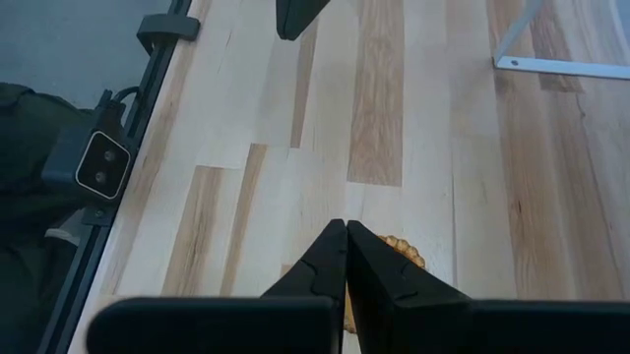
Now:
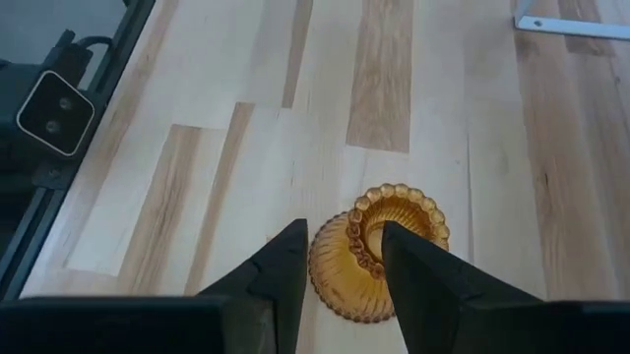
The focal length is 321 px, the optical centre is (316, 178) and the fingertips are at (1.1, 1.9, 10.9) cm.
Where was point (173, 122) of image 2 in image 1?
[197, 163]
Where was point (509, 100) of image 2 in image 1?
[488, 135]
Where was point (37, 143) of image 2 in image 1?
[88, 191]
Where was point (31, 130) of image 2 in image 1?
[84, 182]
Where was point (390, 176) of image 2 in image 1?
[386, 208]
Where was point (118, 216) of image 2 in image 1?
[156, 248]
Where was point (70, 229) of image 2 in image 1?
[116, 260]
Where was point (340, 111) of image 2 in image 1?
[341, 150]
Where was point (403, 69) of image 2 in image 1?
[395, 108]
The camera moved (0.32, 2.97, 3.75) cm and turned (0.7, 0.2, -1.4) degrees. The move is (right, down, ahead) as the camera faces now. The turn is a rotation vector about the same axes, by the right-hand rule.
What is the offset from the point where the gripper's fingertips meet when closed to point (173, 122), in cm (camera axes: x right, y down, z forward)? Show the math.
Same point in image 1: (197, 163)
Lens distortion: small
Corrected for the turn = (197, 163) rotated by (-0.7, -0.2, 1.4) degrees = (196, 164)
Shift in y = 164 - 122 = 42 px
Pixels from centre = 164 - 178 = -14 px
Depth = (focal length * move down - pixels from centre * move ahead) / shift = (321 * 2.97 - (-14) * 3.75) / 42 = (953.37 - (-52.5)) / 42 = 1005.87 / 42 = 23.9 cm
Right of the camera = (x - centre x) * depth / focal length = (173 - 316) * 23.9 / 321 = -10.6 cm
Down from the camera = (y - centre y) * depth / focal length = (122 - 178) * 23.9 / 321 = -4.2 cm
Offset = (right, down, depth) - fingertips = (-10.6, -4.2, 23.9) - (1.1, 1.9, 10.9) = (-11.7, -6.1, 13.0) cm
Is that point where the fingertips would close? no
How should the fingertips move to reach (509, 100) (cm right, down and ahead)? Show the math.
Same point in image 1: (488, 135)
Lens distortion: small
Corrected for the turn = (488, 135) rotated by (-0.7, -0.2, 1.4) degrees = (487, 143)
Shift in y = 143 - 100 = 43 px
Pixels from centre = 143 - 178 = -35 px
Depth = (focal length * move down - pixels from centre * move ahead) / shift = (321 * 2.97 - (-35) * 3.75) / 43 = (953.37 - (-131.25)) / 43 = 1084.62 / 43 = 25.2 cm
Right of the camera = (x - centre x) * depth / focal length = (509 - 316) * 25.2 / 321 = 15.2 cm
Down from the camera = (y - centre y) * depth / focal length = (100 - 178) * 25.2 / 321 = -6.1 cm
Offset = (right, down, depth) - fingertips = (15.2, -6.1, 25.2) - (1.1, 1.9, 10.9) = (14.1, -8.0, 14.3) cm
Is that point where the fingertips would close? no
